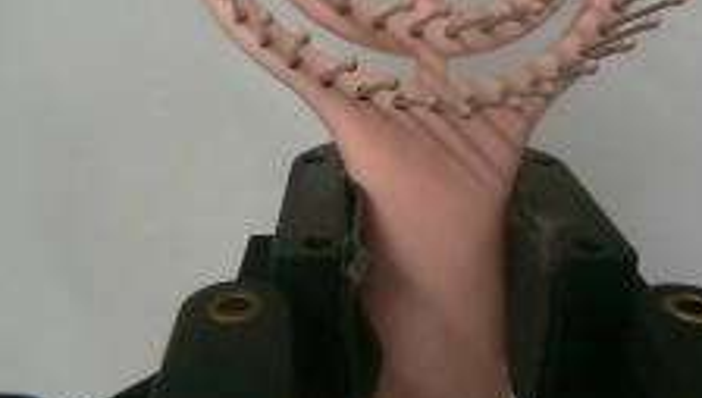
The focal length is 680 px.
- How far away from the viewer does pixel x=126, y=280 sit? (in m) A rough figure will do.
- Roughly 0.20 m
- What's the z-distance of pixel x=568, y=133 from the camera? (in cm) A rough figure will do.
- Roughly 21 cm
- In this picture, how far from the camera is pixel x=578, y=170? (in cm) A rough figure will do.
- Roughly 21 cm
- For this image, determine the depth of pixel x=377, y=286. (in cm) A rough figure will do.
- Roughly 8 cm
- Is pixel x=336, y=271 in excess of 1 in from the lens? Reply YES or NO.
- YES
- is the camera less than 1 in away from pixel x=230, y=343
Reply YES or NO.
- NO
